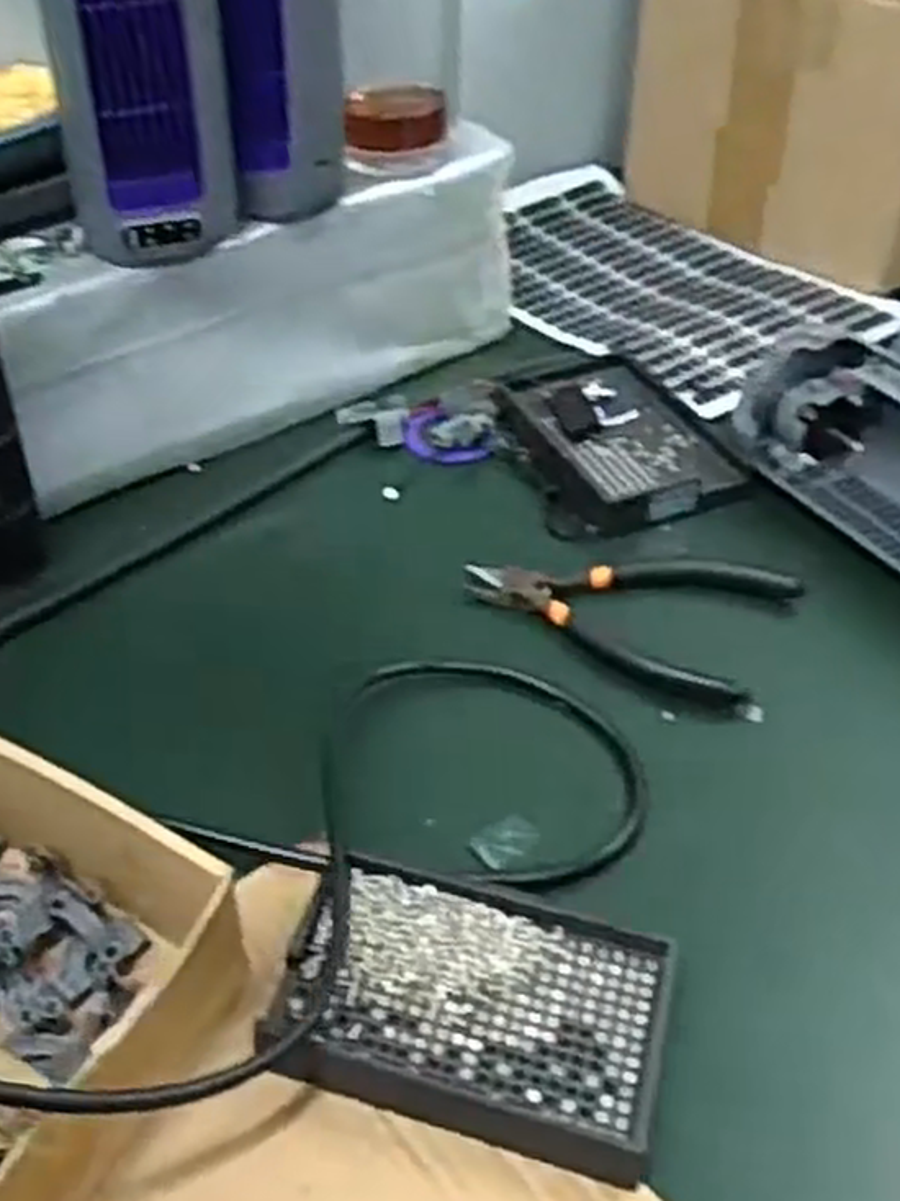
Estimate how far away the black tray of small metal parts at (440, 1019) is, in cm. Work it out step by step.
Opposite edges: (290, 948), (661, 1068)
True span: about 13.9 cm
Apparent span = sqrt((661 - 290)^2 + (1068 - 948)^2) = 390 px
Focal length: about 1270 px
Distance = focal length * true span / apparent span = 1270 * 13.9 / 390 = 45.3 cm
